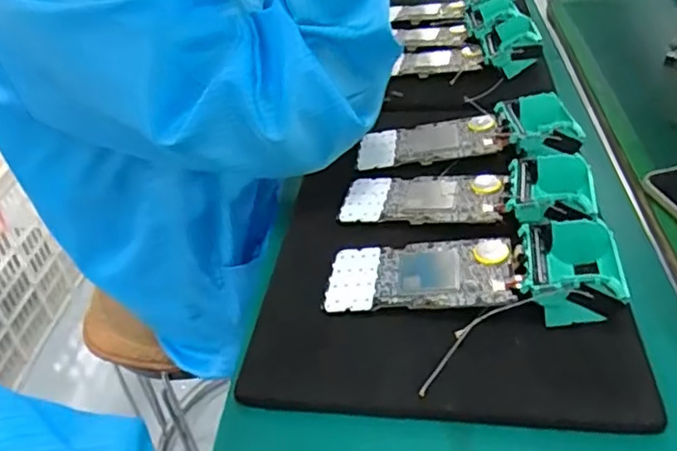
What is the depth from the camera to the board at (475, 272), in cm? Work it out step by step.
Edges: (321, 307), (622, 266)
Physical size across the line of sight ≈ 20.6 cm
Apparent size = √((622 - 321)² + (307 - 266)²) = 304 px
Focal length ≈ 610 px
Depth = focal length · physical size / apparent size = 610 · 20.6 / 304 = 41.3 cm
